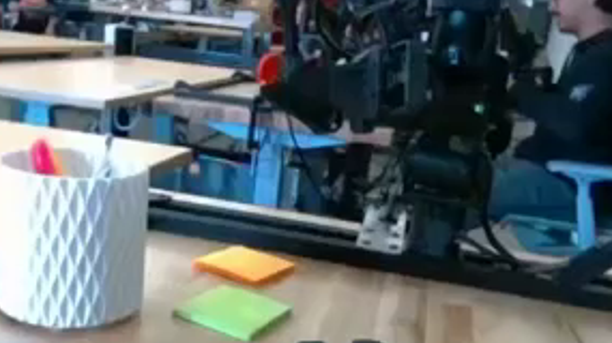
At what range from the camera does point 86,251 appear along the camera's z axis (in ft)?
1.673

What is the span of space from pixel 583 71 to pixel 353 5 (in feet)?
6.133

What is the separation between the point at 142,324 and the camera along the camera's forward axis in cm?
54.2

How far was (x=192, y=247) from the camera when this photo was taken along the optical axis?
2.474ft

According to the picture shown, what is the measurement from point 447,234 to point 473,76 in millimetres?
170

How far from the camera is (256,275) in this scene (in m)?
0.667

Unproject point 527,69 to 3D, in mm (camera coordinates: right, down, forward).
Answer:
(220, -100, 720)

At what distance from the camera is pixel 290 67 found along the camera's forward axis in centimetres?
64.0

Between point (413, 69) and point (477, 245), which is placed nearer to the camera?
point (413, 69)

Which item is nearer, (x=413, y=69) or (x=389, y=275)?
(x=413, y=69)

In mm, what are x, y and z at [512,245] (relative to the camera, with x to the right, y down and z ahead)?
(227, 83, 771)

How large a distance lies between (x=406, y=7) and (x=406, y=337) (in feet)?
0.970

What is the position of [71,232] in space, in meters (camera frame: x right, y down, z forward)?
(-0.172, 0.045, 0.502)

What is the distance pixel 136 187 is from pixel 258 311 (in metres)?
0.149

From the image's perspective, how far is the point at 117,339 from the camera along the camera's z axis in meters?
0.510

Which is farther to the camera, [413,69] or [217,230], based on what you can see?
[217,230]

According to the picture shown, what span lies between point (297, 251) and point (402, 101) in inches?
9.80

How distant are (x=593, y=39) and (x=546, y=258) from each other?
181.4 centimetres

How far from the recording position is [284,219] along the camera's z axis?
32.27 inches

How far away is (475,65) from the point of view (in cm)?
65.5

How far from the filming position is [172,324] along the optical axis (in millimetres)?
548
